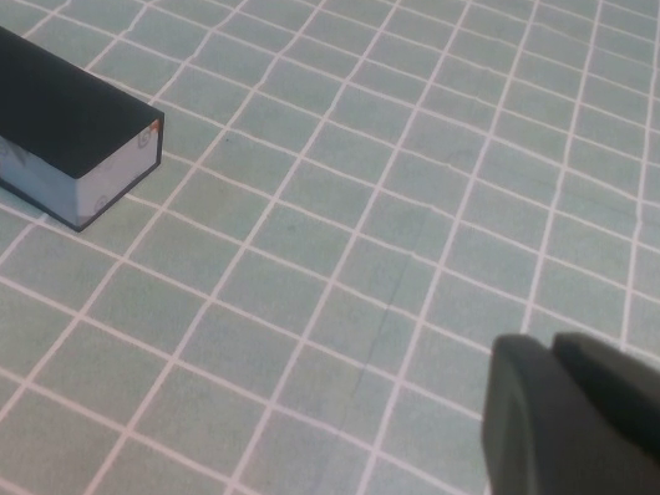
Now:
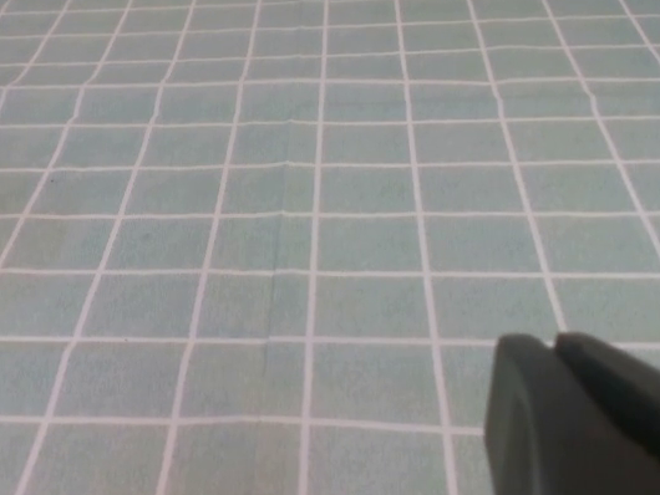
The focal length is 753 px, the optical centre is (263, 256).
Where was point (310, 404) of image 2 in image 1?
[383, 438]
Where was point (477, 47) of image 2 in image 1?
[640, 157]
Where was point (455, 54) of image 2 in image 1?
[617, 155]
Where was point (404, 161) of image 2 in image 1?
[534, 246]
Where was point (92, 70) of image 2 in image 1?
[289, 39]
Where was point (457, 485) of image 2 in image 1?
out of view
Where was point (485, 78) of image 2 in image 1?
[634, 193]
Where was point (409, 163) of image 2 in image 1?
[537, 250]
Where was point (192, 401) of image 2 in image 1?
[290, 393]
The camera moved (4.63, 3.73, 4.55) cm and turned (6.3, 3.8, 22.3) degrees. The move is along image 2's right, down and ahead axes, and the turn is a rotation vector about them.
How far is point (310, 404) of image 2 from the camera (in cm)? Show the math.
In image 1: (383, 438)
Lens distortion: small
Without the rotation = (383, 438) rotated by (-6.3, -3.8, -22.3) degrees = (413, 472)
Parallax in x = 413 - 310 = 103 px
Pixels from centre = 413 - 263 = 150 px
Depth = (focal length · move right - pixels from centre · move ahead) / parallax = (753 · 4.63 - 150 · 4.55) / 103 = (3486.39 - 682.5) / 103 = 2803.89 / 103 = 27.2 cm
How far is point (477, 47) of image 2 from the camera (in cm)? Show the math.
In image 1: (640, 157)
Lens distortion: small
Without the rotation = (640, 157) rotated by (-6.3, -3.8, -22.3) degrees = (528, 120)
Parallax in y = 120 - 47 = 73 px
Pixels from centre = 120 - 256 = -136 px
Depth = (focal length · move down - pixels from centre · move ahead) / parallax = (753 · 3.73 - (-136) · 4.55) / 73 = (2808.69 - (-618.8)) / 73 = 3427.49 / 73 = 47.0 cm
